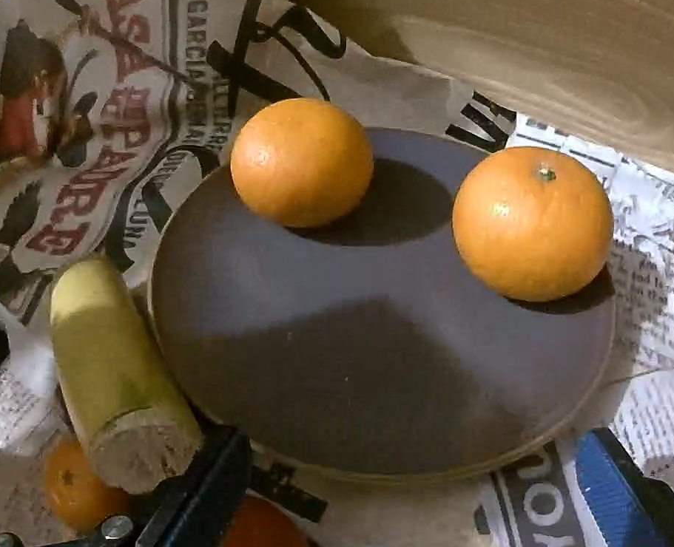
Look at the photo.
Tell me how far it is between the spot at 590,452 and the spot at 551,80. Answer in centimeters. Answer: Approximately 24 cm
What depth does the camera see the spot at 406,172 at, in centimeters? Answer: Approximately 24 cm
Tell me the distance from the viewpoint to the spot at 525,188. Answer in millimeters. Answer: Approximately 156 mm
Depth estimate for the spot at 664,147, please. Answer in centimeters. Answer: Approximately 23 cm
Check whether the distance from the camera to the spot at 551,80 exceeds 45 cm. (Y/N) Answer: N
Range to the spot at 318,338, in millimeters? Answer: Approximately 174 mm
